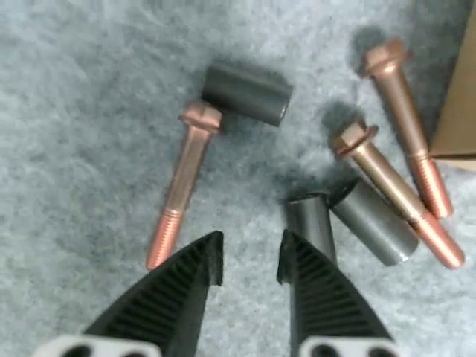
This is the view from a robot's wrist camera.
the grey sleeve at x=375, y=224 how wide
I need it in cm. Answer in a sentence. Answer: The true width of the grey sleeve at x=375, y=224 is 1.8 cm.
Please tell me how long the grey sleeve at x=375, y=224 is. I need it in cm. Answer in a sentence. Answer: Lengthwise, the grey sleeve at x=375, y=224 comes in at around 3.4 cm.
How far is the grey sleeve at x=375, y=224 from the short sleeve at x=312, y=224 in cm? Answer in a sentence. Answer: A string stretched from the grey sleeve at x=375, y=224 to the short sleeve at x=312, y=224 would measure 2.4 cm.
